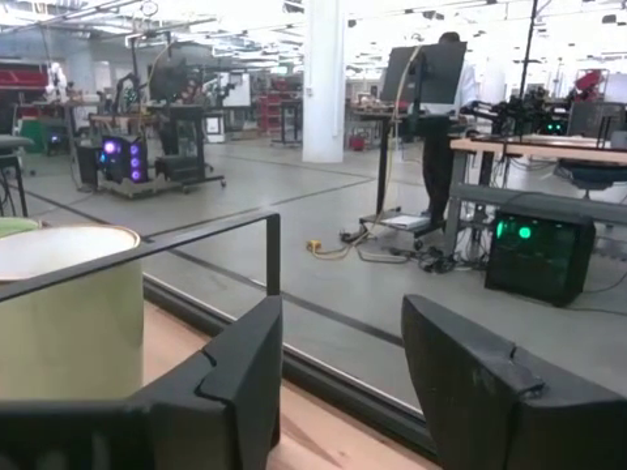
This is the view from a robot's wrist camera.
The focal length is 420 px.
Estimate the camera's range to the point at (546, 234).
7.8 ft

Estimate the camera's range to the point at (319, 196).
15.8 ft

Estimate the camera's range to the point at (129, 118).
15.3 ft

